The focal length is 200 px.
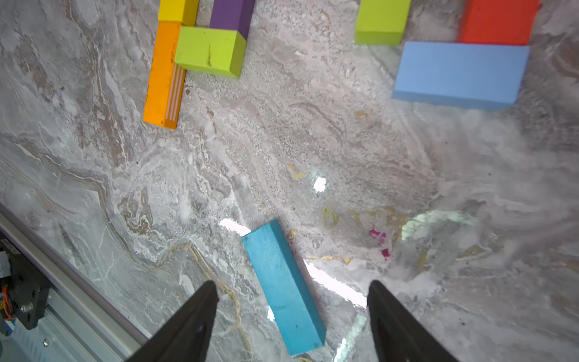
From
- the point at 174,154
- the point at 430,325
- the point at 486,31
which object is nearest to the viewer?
the point at 486,31

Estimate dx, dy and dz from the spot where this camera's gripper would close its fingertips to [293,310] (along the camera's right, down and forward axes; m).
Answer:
(0.002, 0.041, 0.055)

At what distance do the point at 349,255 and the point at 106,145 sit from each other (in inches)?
11.19

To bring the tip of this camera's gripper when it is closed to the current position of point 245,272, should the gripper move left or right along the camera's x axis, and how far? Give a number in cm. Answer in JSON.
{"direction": "left", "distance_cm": 4.0}

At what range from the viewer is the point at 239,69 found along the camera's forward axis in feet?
0.571

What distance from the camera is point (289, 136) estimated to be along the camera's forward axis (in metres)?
0.164

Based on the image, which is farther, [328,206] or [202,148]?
[202,148]

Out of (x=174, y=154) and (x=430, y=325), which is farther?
(x=174, y=154)

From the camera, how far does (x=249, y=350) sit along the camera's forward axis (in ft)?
0.589

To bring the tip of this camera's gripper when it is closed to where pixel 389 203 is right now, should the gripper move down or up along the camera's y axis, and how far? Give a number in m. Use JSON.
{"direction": "up", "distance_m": 0.034}

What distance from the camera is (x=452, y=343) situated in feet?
0.433

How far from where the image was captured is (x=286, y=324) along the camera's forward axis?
15.2 cm

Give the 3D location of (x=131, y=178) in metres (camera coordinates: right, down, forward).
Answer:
(-0.173, 0.001, 0.222)

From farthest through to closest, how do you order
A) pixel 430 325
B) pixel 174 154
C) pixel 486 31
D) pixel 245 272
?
pixel 174 154 > pixel 245 272 > pixel 430 325 > pixel 486 31

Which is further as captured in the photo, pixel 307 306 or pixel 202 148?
pixel 202 148

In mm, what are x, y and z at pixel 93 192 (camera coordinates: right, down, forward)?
(-235, 17, 243)

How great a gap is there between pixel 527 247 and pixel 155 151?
0.301 metres

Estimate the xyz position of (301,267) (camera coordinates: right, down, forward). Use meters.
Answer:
(0.010, 0.067, 0.163)

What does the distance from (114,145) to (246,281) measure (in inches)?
8.16

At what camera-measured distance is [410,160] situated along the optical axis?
0.138m

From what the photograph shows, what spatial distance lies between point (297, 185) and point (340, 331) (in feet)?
0.355

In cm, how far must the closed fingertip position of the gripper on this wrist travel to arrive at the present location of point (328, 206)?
7.3

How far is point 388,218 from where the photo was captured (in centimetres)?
14.3

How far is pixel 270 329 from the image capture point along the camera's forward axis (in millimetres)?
173

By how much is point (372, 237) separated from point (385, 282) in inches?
1.20

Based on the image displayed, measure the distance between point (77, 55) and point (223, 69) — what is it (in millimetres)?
230

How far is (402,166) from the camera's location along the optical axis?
14.0 cm
